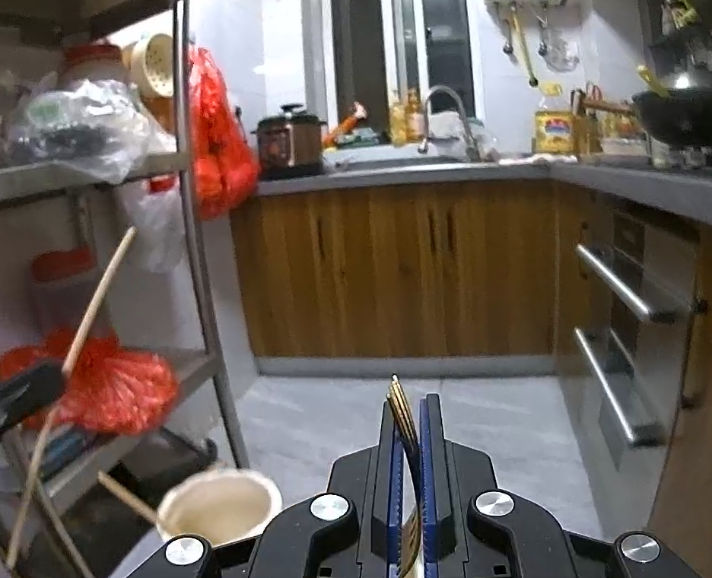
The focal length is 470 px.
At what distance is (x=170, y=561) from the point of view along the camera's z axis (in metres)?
0.065

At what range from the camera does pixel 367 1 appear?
202.9cm

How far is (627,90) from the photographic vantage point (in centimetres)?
152.5

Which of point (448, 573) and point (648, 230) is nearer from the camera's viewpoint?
point (448, 573)

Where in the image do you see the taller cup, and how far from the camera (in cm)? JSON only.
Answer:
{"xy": [215, 504], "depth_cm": 28.5}

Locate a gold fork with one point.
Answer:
(403,413)

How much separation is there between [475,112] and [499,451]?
4.804ft

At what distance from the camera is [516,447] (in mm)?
1261

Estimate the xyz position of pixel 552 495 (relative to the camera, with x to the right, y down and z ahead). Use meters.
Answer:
(0.487, 0.527, 1.031)

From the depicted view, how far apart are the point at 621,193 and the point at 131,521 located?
3.618ft

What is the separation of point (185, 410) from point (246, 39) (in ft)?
4.975

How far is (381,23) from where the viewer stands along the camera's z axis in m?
2.046

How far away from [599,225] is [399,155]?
1236mm

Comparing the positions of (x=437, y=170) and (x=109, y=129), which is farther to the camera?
(x=437, y=170)

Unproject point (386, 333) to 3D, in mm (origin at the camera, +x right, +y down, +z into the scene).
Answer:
(110, 164, 1729)

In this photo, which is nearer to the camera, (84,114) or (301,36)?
(84,114)

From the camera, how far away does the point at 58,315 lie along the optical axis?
837 millimetres

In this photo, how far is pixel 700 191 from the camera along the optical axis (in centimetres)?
38.7

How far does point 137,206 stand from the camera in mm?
987
